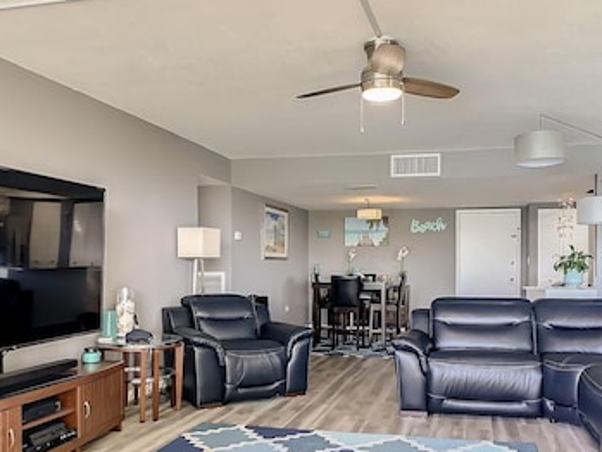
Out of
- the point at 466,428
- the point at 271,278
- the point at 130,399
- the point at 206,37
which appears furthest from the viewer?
the point at 271,278

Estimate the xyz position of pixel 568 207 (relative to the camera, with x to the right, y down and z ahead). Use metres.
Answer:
(3.99, -0.26, 8.42)

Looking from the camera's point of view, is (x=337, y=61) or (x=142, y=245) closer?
(x=337, y=61)

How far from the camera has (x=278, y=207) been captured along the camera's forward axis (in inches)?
346

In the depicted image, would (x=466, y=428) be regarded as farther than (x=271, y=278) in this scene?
No

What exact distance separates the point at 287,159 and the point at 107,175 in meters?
2.62

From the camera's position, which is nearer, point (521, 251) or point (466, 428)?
point (466, 428)

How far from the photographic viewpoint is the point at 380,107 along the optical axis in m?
4.62

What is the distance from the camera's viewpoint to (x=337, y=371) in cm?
630

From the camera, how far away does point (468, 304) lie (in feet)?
16.1

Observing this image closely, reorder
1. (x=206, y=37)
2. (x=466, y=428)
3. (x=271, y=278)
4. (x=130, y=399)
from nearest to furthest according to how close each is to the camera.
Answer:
(x=206, y=37), (x=466, y=428), (x=130, y=399), (x=271, y=278)

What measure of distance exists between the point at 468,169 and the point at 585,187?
1984 mm

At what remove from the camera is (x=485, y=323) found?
4769 mm

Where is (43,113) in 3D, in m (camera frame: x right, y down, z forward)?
(-1.71, -0.74, 3.98)

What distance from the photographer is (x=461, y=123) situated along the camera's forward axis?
505cm

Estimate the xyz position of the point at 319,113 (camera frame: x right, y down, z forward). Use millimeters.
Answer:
(165, -926, 4833)

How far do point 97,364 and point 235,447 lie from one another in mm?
1073

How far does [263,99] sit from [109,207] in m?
1.47

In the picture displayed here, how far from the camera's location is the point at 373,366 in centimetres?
662

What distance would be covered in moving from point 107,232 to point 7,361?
51.3 inches

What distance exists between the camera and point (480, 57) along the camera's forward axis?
347cm

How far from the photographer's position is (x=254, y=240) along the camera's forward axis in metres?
7.79

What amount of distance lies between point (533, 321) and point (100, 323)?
3.43 meters
